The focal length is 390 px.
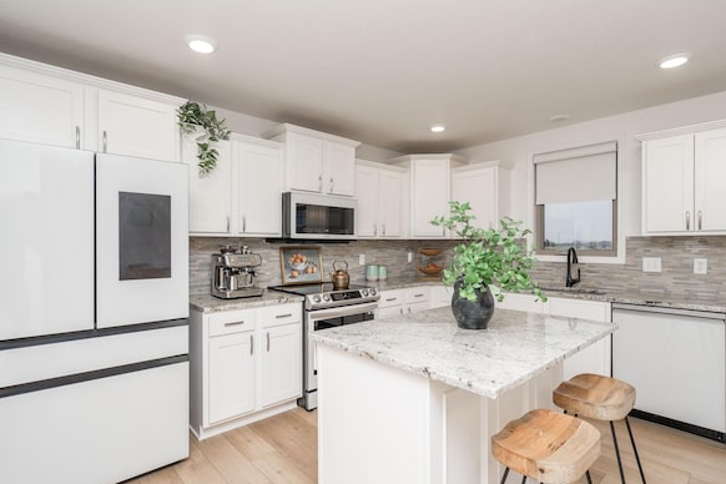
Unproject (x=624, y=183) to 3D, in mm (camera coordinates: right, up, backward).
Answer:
(2364, 527, -3558)

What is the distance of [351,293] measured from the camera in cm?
346

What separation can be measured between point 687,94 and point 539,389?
2708mm

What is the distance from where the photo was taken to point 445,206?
175 inches

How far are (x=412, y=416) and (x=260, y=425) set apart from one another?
6.22 ft

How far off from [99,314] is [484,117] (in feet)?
11.0

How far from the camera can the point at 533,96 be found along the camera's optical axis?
10.1ft

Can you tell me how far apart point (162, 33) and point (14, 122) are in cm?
93

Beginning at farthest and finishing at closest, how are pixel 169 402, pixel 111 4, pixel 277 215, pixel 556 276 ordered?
pixel 556 276
pixel 277 215
pixel 169 402
pixel 111 4

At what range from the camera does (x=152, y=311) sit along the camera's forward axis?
225 cm

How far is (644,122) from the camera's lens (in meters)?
3.42

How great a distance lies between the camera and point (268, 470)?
2345 mm

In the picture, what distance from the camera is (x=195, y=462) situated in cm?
243

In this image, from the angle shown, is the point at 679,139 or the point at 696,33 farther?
the point at 679,139

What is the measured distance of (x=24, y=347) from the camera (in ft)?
6.18

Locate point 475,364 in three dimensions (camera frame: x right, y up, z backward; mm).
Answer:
(390, -425, -1364)

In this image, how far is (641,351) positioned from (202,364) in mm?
3156

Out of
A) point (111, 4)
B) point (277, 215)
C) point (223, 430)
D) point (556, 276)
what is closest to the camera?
point (111, 4)

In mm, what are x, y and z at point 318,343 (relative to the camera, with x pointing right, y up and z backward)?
(-206, -470, -1810)

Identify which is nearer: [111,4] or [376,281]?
[111,4]

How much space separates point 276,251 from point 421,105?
73.1 inches

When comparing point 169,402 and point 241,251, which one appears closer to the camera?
point 169,402

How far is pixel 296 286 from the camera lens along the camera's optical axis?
3.74 m
